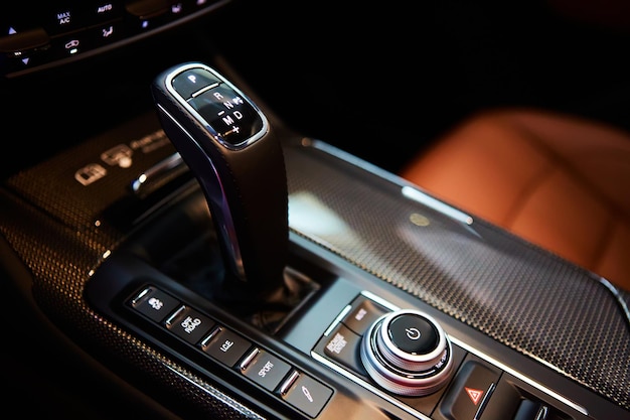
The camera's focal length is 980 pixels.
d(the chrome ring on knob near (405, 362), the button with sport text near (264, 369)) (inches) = 3
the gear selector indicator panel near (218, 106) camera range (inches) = 20
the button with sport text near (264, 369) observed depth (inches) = 21
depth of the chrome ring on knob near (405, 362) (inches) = 20
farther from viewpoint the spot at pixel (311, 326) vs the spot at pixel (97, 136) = spot at pixel (97, 136)
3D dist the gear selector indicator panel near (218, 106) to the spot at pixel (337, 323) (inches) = 6
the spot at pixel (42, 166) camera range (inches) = 24
